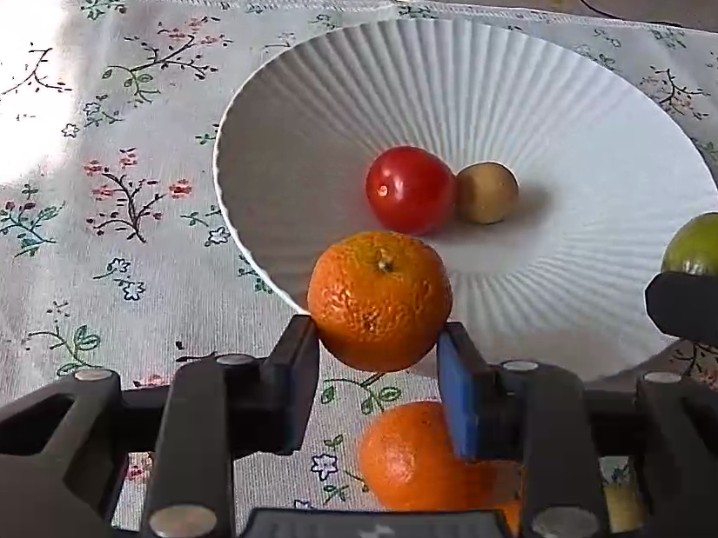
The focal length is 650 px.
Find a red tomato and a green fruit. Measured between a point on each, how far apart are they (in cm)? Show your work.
Red tomato: at (407, 181), depth ≈ 25.2 cm
Green fruit: at (712, 243), depth ≈ 16.9 cm
Difference across the image ≈ 8.7 cm
Depth difference = 25.2 − 16.9 = 8.3 cm
Distance = √(difference across the image² + depth difference²) = √(8.7² + 8.3²) = 12.0 cm
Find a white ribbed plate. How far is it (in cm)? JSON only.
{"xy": [553, 282], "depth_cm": 24.7}
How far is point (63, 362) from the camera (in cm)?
21.0
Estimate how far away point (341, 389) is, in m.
0.219
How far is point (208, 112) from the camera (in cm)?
32.1
